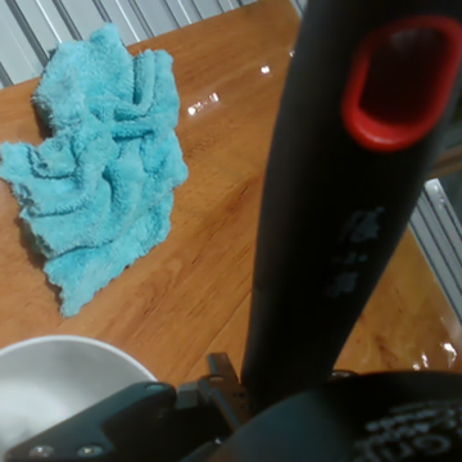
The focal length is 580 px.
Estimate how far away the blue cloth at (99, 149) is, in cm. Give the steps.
Real size ≈ 17.1 cm
Edge pixels: (55, 52), (147, 252)
Apparent size = √((147 − 55)² + (252 − 52)²) = 220 px
Distance = focal length × real size / apparent size = 580 × 17.1 / 220 = 45.1 cm
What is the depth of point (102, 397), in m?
0.352
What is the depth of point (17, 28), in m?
0.457
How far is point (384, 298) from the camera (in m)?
0.704
